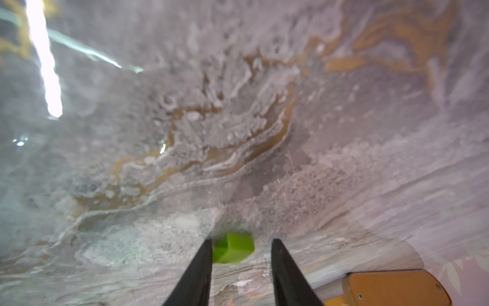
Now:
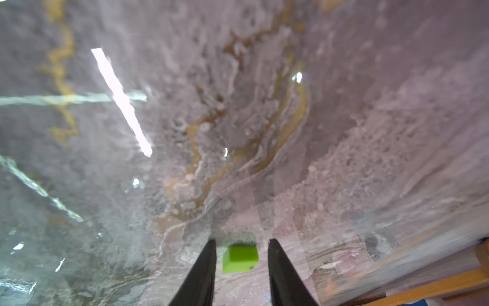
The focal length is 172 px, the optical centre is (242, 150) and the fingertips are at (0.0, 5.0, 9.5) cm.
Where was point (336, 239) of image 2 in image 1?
[257, 258]
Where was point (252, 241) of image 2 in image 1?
[181, 246]
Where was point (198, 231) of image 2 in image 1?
[125, 224]
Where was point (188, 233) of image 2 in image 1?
[111, 224]
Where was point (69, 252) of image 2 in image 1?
out of view
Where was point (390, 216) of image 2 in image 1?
[302, 244]
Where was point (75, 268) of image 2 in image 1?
out of view
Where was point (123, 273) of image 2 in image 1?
out of view
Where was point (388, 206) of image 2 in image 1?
[304, 235]
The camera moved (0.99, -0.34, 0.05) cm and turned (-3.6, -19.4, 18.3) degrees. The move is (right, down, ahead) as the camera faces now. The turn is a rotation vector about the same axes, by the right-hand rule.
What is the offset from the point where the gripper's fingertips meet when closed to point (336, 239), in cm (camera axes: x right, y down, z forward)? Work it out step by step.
Same point in image 1: (257, 258)
Lens distortion: small, but non-square pixels can throw off triangulation
Estimated depth: about 11.1 cm
Right of the camera: about 6.1 cm
Down from the camera: about 5.4 cm
From the fingertips = (right, down, depth) - fingertips = (6.1, 5.4, 11.1) - (0.0, 5.0, 9.5) = (6.1, 0.4, 1.6) cm
Between the fingers? no
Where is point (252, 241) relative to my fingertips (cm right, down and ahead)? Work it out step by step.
Same point in image 1: (181, 246)
Lens distortion: small, but non-square pixels can throw off triangulation
Estimated depth: about 9.9 cm
Right of the camera: about 0.6 cm
Down from the camera: about 4.9 cm
From the fingertips = (right, down, depth) - fingertips = (0.6, 4.9, 9.9) - (0.0, 5.0, 9.5) = (0.6, -0.1, 0.4) cm
Between the fingers? yes
